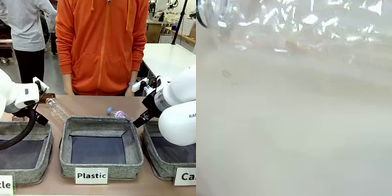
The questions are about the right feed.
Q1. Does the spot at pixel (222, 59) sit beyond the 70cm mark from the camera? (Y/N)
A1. N

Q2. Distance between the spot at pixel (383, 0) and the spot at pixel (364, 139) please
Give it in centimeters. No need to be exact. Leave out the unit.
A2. 9

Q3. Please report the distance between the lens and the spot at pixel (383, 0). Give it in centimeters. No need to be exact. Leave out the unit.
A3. 21

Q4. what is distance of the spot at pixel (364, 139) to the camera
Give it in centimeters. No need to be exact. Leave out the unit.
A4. 24

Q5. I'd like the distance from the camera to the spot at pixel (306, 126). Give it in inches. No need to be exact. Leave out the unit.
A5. 10

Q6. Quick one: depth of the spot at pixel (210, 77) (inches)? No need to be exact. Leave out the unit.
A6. 12

